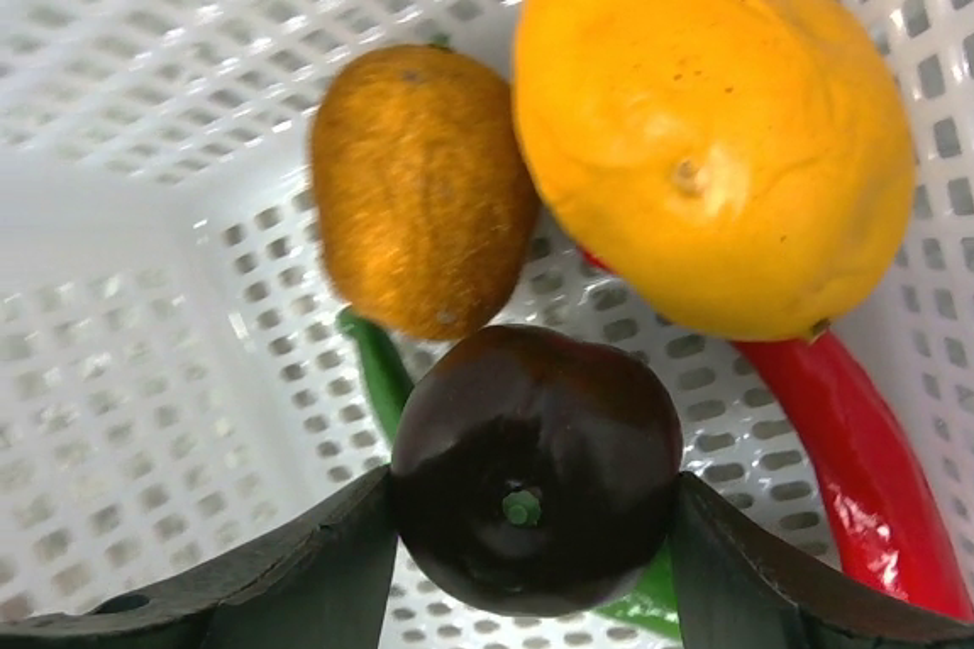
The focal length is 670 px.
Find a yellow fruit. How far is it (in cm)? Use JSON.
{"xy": [717, 144], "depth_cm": 10.4}
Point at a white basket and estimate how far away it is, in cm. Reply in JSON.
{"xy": [182, 402], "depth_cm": 20.7}
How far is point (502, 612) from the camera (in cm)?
13.5
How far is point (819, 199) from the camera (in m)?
0.105
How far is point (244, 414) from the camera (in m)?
0.222
